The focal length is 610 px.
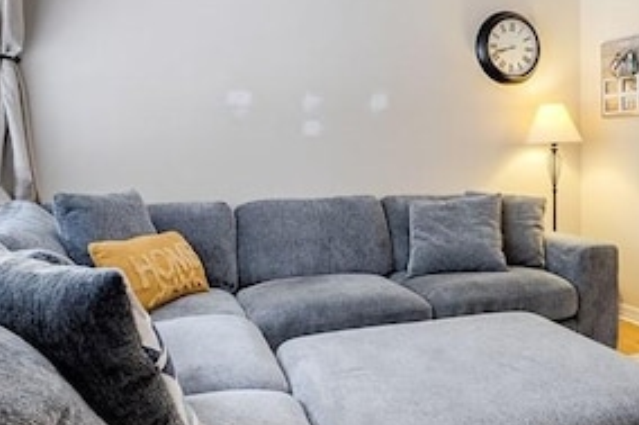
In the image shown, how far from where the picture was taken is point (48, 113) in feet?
11.0

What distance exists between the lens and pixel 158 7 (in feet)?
11.2

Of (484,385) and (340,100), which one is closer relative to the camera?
(484,385)

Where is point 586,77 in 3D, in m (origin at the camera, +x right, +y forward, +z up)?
(1.92, 4.00, 0.97)

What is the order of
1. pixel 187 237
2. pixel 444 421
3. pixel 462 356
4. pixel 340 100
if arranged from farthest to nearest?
1. pixel 340 100
2. pixel 187 237
3. pixel 462 356
4. pixel 444 421

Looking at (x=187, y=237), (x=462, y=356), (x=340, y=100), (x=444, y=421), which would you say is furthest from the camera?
(x=340, y=100)

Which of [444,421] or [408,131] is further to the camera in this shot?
[408,131]

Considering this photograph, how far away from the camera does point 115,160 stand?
345 cm

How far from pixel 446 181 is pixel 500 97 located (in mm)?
694

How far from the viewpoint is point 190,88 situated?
11.4 ft

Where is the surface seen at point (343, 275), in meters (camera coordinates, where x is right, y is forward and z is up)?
(0.15, 3.11, -0.31)

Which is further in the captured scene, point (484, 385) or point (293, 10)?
point (293, 10)

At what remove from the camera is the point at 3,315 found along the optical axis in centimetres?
110

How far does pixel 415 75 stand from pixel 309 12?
747 mm

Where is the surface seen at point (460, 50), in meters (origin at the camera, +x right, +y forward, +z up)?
(0.94, 3.83, 1.07)

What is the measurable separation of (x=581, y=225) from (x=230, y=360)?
314cm

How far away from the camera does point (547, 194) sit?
407 centimetres

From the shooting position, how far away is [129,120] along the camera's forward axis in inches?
135

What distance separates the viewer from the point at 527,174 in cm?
403

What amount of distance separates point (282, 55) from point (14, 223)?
1.72m

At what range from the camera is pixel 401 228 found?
10.9ft

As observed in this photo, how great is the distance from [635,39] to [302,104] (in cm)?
214

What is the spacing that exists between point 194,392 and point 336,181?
2.18 m
